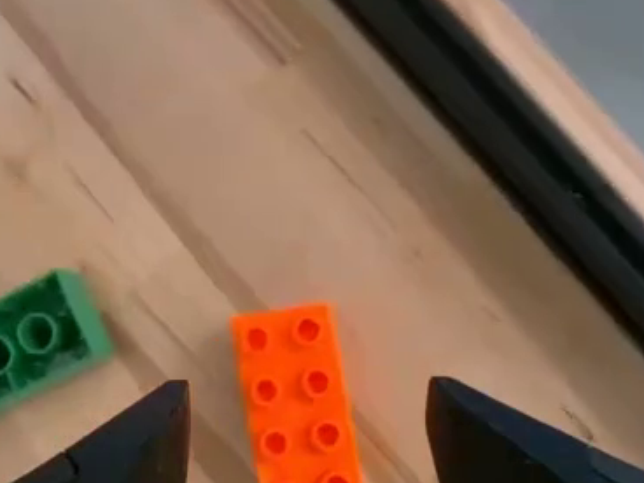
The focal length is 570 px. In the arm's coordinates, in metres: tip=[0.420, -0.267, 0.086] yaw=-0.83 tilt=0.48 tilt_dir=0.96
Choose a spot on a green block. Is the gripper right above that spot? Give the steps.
Green block: pixel (30, 340)
Where the gripper would land: (318, 386)
Error right in the image ≈ -0.095 m
Error up in the image ≈ 0.013 m
Image right, in the arm's axes = (cos(yaw), sin(yaw)) = (cos(-0.83), sin(-0.83)) = (0.675, -0.738)
Image up, in the arm's axes = (-sin(yaw), cos(yaw)) = (0.738, 0.675)
Move = error right × image right + error up × image up = -0.095 × (0.675, -0.738) + 0.013 × (0.738, 0.675) = (-0.055, 0.079) m
Goal = tip + move = (0.420, -0.267) + (-0.055, 0.079) = (0.365, -0.188) m
Distance to move = √((-0.055)² + 0.079²) = 0.096 m
Lined up (within 0.02 m)? 0.096 ≥ 0.02, so no
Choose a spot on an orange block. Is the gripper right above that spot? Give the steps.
Orange block: pixel (291, 366)
Where the gripper would land: (318, 386)
Error right in the image ≈ -0.009 m
Error up in the image ≈ 0.005 m
Image right, in the arm's axes = (cos(yaw), sin(yaw)) = (cos(-0.83), sin(-0.83)) = (0.675, -0.738)
Image up, in the arm's axes = (-sin(yaw), cos(yaw)) = (0.738, 0.675)
Move = error right × image right + error up × image up = -0.009 × (0.675, -0.738) + 0.005 × (0.738, 0.675) = (-0.002, 0.010) m
Goal = tip + move = (0.420, -0.267) + (-0.002, 0.010) = (0.418, -0.257) m
Distance to move = √((-0.002)² + 0.010²) = 0.010 m
Lined up (within 0.02 m)? 0.010 < 0.02, so yes
